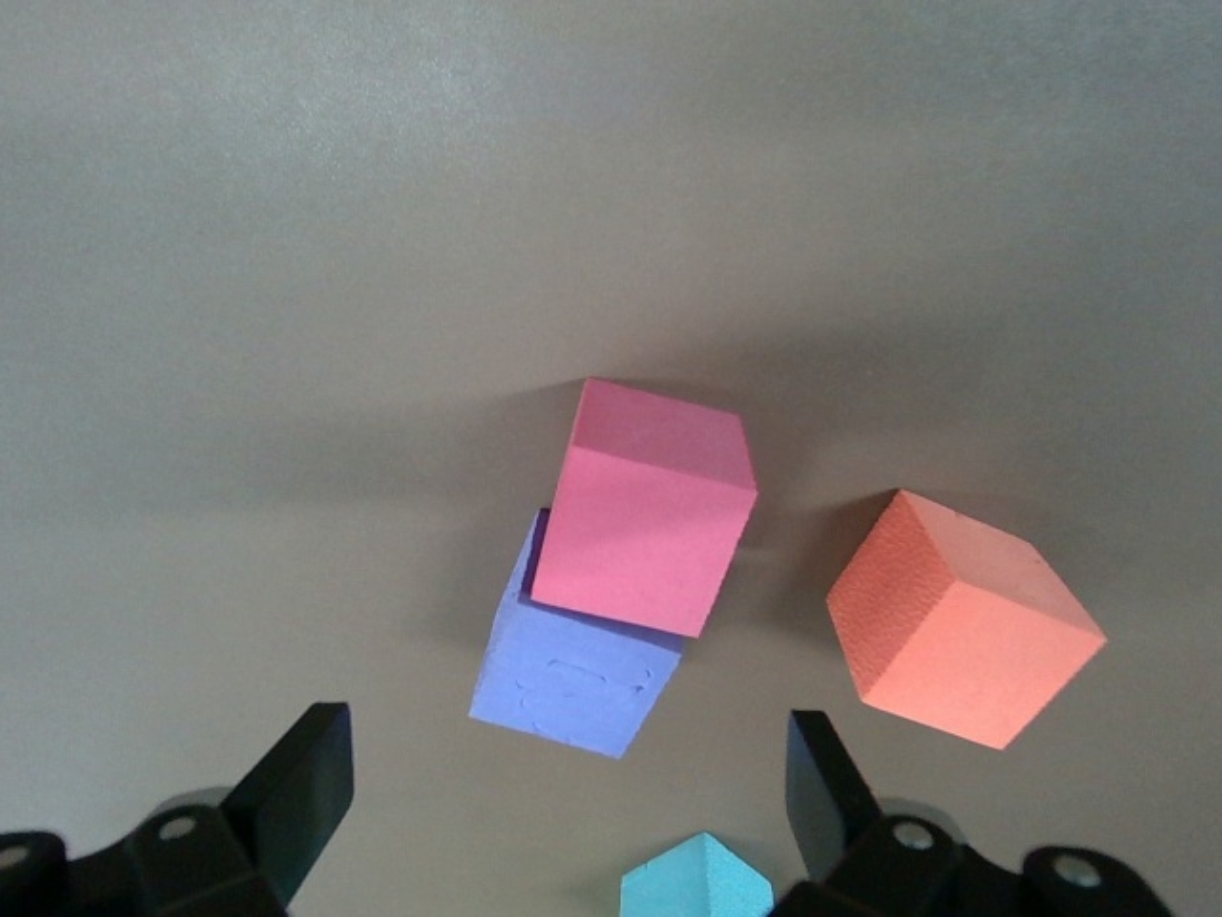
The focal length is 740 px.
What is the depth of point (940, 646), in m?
0.252
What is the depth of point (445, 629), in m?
0.334
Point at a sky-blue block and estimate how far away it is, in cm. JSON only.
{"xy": [695, 875], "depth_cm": 37.9}
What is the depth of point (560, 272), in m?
0.256
